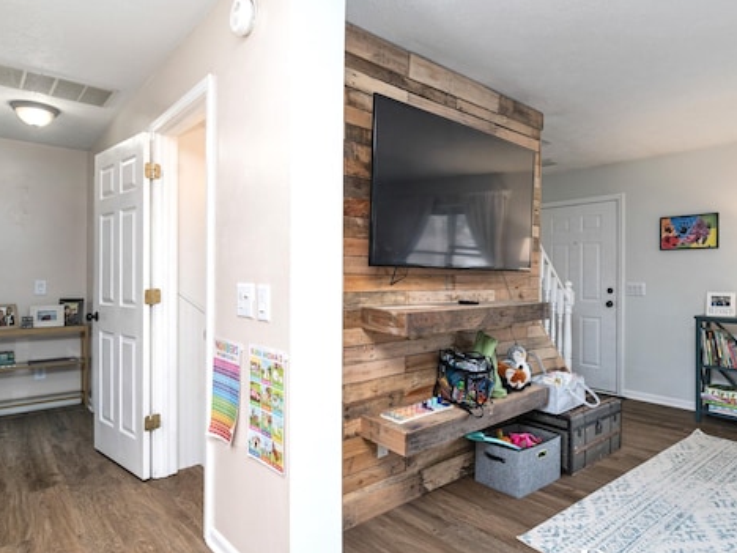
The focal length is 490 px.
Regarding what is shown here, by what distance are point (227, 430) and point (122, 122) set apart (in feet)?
8.35

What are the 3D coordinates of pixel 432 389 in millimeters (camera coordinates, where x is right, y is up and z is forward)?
(342, -604, 2552)

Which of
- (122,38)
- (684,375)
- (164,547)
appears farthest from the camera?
(684,375)

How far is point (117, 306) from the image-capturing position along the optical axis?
304cm

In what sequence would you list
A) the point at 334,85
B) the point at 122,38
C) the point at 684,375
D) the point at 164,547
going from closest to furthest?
the point at 334,85 → the point at 164,547 → the point at 122,38 → the point at 684,375

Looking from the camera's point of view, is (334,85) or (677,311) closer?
(334,85)

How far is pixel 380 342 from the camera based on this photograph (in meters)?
2.32

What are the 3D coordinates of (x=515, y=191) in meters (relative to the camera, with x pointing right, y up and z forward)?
(0.90, 0.52, 2.92)

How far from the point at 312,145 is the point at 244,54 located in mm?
557

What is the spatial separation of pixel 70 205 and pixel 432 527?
422 centimetres

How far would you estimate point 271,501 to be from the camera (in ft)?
5.63

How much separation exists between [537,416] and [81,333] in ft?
12.9

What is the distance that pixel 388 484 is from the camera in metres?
2.39

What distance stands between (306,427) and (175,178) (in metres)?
1.84

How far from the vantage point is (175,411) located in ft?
9.46

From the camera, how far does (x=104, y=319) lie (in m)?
3.21

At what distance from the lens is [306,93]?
5.40 feet

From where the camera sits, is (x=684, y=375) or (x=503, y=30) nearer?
(x=503, y=30)

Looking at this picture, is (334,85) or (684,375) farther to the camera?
(684,375)

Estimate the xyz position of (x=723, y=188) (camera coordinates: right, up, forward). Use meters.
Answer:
(2.97, 0.74, 3.92)

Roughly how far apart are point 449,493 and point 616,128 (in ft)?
9.49

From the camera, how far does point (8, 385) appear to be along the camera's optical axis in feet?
13.9

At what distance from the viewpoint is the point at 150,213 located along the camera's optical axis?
2.79m
